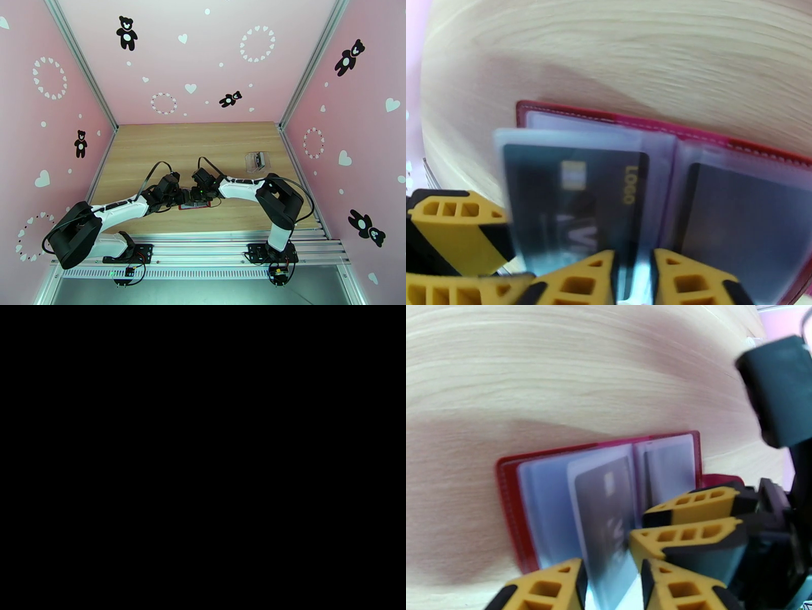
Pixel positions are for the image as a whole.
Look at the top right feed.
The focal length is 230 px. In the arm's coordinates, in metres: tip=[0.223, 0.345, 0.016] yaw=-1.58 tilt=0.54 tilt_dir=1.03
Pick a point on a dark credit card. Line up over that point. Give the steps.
Dark credit card: at (575, 202)
Where the gripper would land: (637, 258)
Gap right in the picture ≈ -0.018 m
Gap up in the picture ≈ 0.030 m
Picture right, in the arm's axes = (cos(yaw), sin(yaw)) = (cos(-1.58), sin(-1.58)) = (-0.009, -1.000)
Picture up, in the arm's axes = (-sin(yaw), cos(yaw)) = (1.000, -0.009)
Move = gap right · picture right + gap up · picture up = -0.018 · (-0.009, -1.000) + 0.030 · (1.000, -0.009) = (0.030, 0.018) m
Goal = tip + move = (0.223, 0.345) + (0.030, 0.018) = (0.253, 0.363) m
Length of the move = √(0.030² + 0.018²) = 0.035 m
Lined up before moving (within 0.02 m)? 0.035 ≥ 0.02, so no
